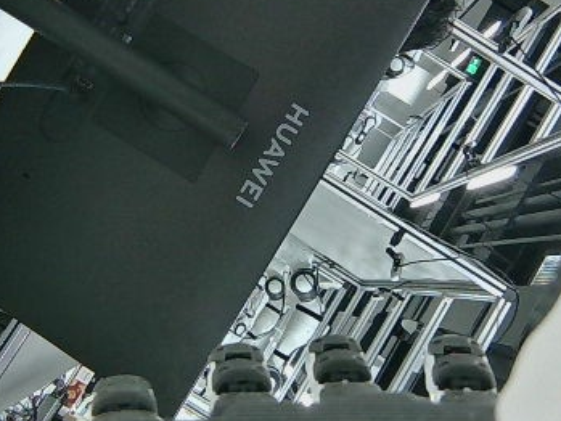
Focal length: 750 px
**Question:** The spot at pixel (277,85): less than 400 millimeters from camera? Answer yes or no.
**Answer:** no

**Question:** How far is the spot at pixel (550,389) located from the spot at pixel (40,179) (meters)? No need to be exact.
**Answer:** Looks like 0.70 meters.

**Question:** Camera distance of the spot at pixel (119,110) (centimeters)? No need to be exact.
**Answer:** I'd say 71 centimeters.

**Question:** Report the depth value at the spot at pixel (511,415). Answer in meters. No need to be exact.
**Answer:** It's about 0.08 meters away.

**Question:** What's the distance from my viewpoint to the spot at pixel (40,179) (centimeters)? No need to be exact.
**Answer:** 72 centimeters from the camera.

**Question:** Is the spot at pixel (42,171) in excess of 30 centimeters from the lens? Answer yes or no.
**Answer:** yes

